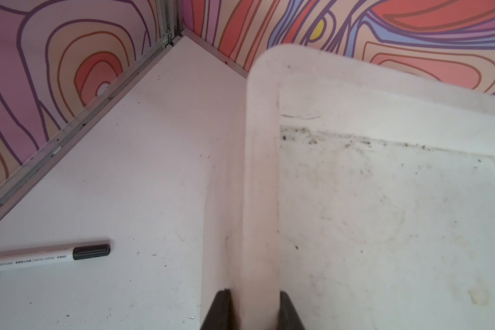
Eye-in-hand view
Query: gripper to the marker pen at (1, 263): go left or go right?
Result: Left
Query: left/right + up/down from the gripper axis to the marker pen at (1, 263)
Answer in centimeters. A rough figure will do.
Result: 30 centimeters to the left, 10 centimeters down
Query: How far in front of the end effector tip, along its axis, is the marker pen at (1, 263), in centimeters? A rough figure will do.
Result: 12 centimeters
